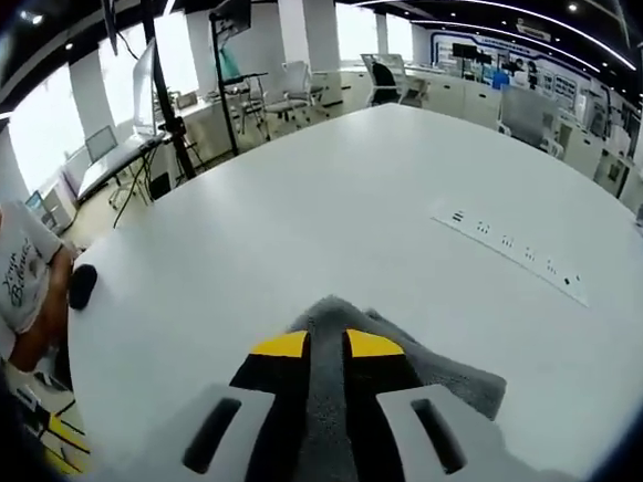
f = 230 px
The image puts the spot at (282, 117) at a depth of 270.1 centimetres.
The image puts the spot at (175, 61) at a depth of 261.0 centimetres.
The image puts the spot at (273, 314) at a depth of 22.1 centimetres.
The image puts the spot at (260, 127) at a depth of 287.0 centimetres.
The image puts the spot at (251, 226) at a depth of 32.3 centimetres.
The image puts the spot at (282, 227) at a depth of 31.5 centimetres.
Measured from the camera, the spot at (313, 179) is 40.0 centimetres away.
